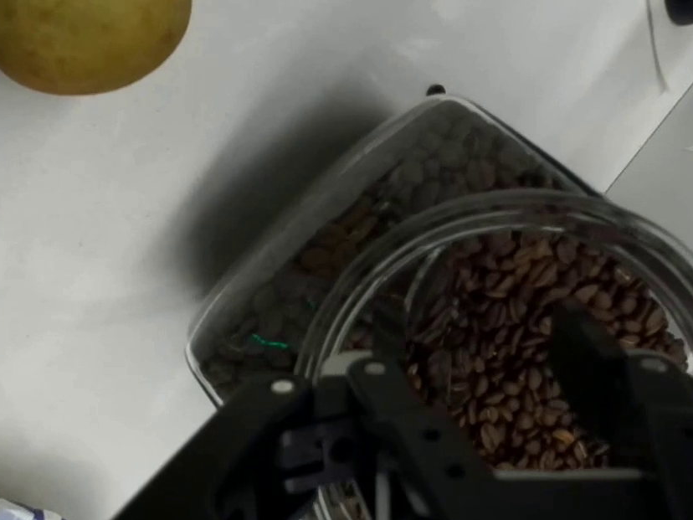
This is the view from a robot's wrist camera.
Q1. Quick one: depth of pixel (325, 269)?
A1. Roughly 189mm.

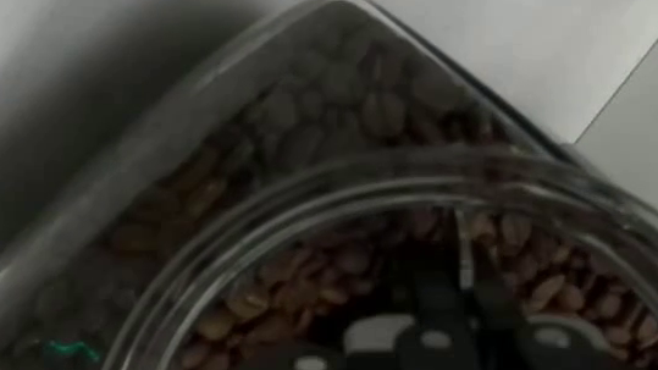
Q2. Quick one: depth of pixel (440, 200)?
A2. Roughly 152mm.

